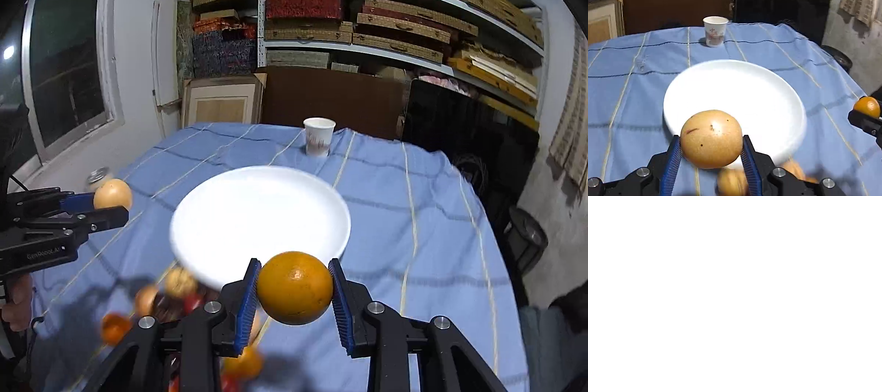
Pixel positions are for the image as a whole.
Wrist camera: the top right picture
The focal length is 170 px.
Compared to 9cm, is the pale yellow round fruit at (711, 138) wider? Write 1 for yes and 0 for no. 0
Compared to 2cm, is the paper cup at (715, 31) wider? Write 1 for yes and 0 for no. 1
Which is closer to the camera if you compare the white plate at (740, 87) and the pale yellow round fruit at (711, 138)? The pale yellow round fruit.
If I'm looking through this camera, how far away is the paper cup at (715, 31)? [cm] Roughly 47.0cm.
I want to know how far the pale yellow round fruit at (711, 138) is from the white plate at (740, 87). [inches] Roughly 10.8in.
